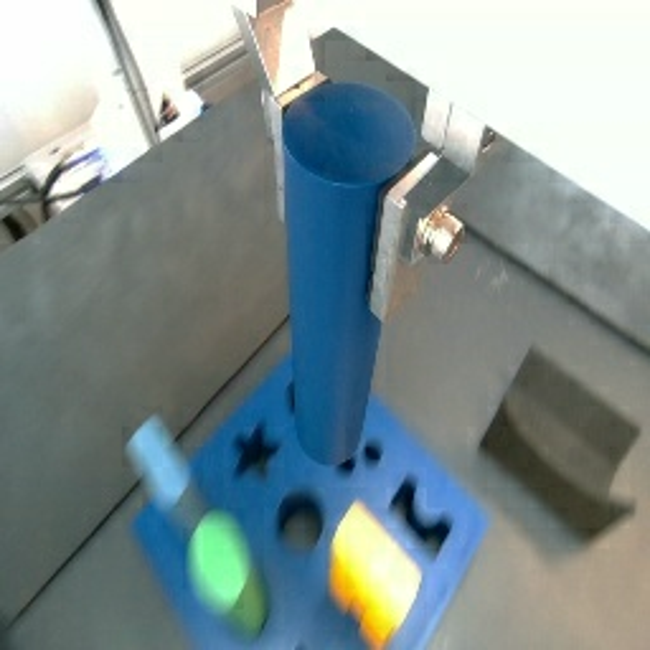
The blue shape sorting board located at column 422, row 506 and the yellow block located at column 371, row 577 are 135 mm apart.
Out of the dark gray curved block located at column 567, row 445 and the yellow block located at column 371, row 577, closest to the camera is the yellow block.
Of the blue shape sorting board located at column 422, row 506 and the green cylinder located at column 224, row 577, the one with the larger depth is the blue shape sorting board.
